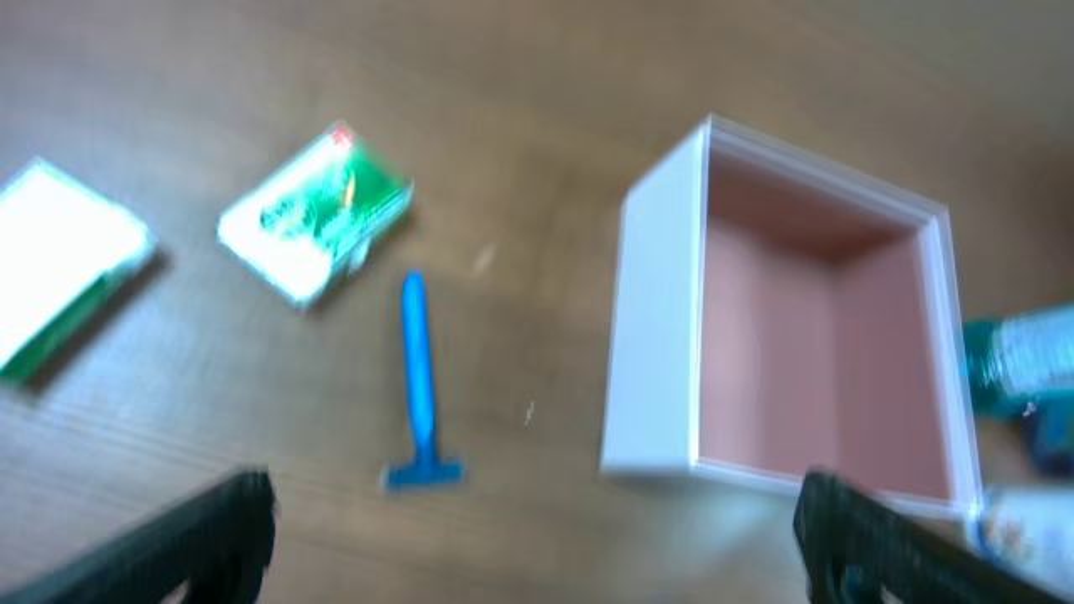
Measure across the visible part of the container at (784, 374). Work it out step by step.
Real span ~ 21.8 cm
Opposite edges: (617, 289), (961, 335)
Span in pixels = sqrt((961 - 617)**2 + (335 - 289)**2) = 347 px
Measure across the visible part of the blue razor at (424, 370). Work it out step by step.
Real span ~ 11.2 cm
Opposite edges: (424, 281), (424, 485)
Span in pixels = 485 - 281 = 204 px
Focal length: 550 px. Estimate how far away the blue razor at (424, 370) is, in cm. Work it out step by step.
Depth = focal length * real span / span in pixels = 550 * 11.2 / 204 = 30.2 cm
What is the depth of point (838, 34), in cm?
55.2
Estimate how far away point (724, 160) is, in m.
0.332
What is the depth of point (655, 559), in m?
0.322
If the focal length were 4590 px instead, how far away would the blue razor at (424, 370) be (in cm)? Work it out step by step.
Depth = focal length * real span / span in pixels = 4590 * 11.2 / 204 = 252.0 cm
